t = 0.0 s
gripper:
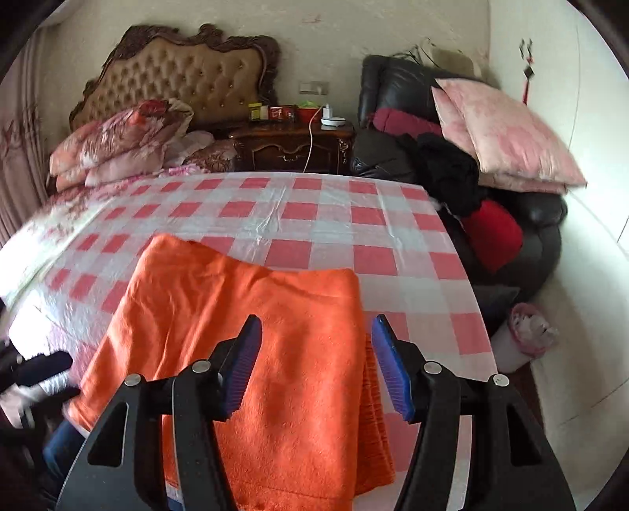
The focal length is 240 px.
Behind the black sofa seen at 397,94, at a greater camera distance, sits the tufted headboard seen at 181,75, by fourteen centimetres.
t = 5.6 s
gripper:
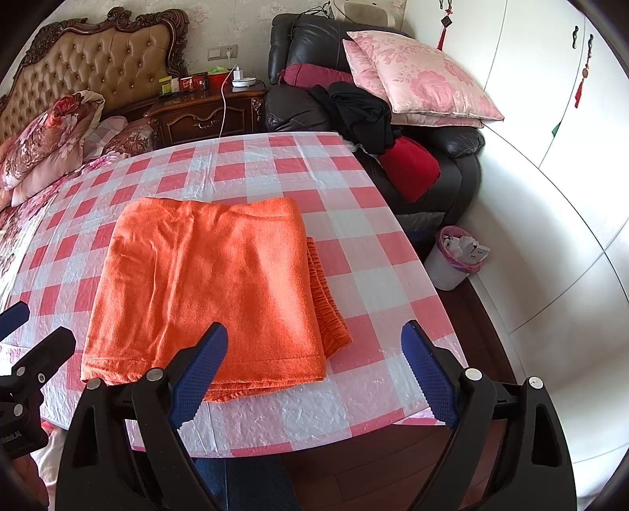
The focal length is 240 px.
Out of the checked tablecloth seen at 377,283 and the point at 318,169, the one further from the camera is the point at 318,169.
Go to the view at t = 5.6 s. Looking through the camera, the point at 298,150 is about forty-seven centimetres away.
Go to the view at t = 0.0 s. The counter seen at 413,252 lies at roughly thirty-three centimetres from the camera.
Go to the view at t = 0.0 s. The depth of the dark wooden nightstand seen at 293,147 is one hundred one centimetres.
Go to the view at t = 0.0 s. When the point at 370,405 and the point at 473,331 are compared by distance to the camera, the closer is the point at 370,405.
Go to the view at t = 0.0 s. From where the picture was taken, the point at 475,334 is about twenty-three centimetres away.
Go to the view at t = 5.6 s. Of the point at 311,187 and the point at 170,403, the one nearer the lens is the point at 170,403.
